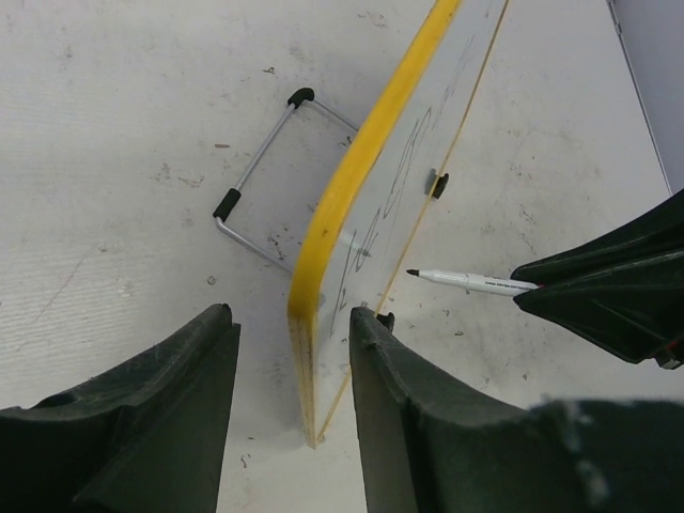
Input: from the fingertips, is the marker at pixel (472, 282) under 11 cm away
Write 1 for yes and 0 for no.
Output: 0
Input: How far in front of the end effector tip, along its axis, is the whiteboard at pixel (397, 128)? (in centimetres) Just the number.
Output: 1.2
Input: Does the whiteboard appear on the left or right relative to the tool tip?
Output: right
